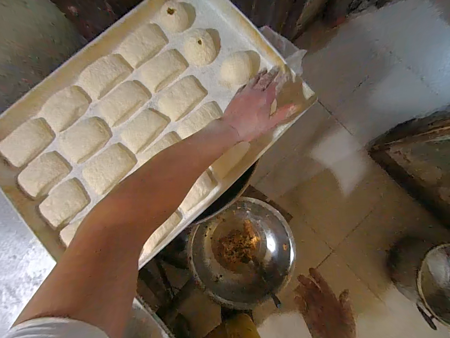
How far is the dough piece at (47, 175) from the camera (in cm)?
46.3
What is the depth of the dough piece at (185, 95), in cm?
46.7
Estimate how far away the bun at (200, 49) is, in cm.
46.9
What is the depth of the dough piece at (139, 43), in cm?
47.7
